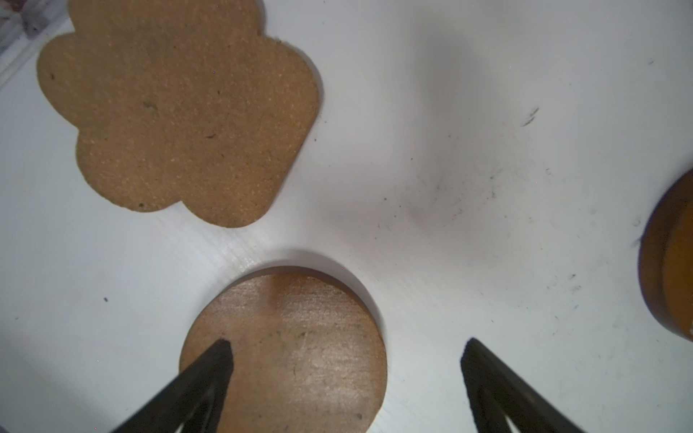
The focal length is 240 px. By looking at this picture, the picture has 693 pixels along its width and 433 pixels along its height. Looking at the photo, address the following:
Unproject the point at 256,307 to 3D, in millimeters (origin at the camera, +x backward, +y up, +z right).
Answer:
(-125, -46, -46)

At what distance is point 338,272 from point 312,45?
0.111 metres

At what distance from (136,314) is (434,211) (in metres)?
0.170

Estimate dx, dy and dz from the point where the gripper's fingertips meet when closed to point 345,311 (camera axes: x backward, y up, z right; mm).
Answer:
(-34, 1, 1)

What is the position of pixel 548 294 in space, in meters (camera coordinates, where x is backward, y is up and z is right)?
(-0.144, -0.047, 0.120)

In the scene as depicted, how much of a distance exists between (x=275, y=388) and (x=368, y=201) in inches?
4.20

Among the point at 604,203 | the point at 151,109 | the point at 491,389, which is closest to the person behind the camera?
the point at 491,389

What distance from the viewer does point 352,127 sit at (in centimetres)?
12.7

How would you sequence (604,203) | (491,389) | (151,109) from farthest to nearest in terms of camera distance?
1. (604,203)
2. (151,109)
3. (491,389)

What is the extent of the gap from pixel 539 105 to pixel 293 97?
0.430 ft

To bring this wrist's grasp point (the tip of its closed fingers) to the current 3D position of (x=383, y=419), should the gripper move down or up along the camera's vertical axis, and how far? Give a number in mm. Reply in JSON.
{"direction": "down", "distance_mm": 68}

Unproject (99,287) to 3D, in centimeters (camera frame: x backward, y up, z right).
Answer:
(-12.9, -3.8, -13.1)

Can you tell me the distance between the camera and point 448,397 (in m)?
0.148

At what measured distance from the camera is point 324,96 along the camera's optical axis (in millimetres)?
125

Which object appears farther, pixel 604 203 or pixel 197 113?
pixel 604 203

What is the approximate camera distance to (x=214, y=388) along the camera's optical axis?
0.083 meters

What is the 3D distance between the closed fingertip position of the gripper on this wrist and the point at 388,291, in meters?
0.052

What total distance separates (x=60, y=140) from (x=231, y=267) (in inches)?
3.96

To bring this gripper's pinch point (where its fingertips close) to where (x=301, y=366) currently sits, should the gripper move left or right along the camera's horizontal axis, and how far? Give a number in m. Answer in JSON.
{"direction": "left", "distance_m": 0.023}

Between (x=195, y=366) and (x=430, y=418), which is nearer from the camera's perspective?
(x=195, y=366)

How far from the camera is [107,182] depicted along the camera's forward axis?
0.391 ft

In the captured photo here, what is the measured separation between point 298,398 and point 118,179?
140mm

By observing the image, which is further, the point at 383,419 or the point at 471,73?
the point at 383,419

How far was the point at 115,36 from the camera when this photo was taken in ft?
0.365

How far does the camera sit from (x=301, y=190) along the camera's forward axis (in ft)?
0.426

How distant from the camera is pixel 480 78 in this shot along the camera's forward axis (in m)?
0.128

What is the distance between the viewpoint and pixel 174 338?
5.30 inches
